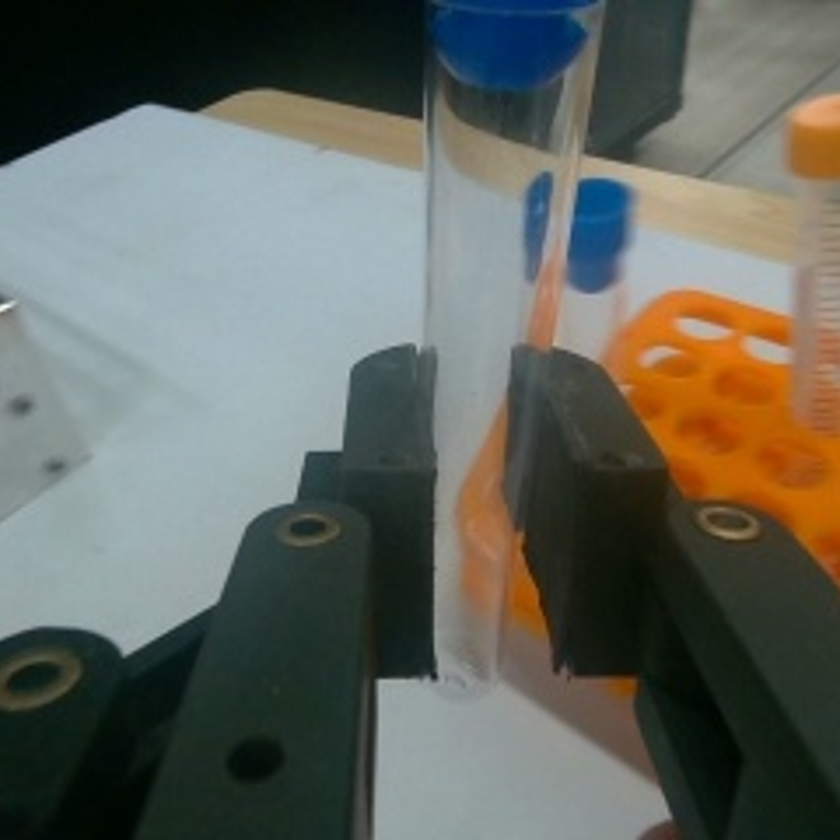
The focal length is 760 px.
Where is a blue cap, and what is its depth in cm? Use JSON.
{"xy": [505, 43], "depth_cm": 5.8}
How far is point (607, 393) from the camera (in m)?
0.092
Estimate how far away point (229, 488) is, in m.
0.281
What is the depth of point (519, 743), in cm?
20.0
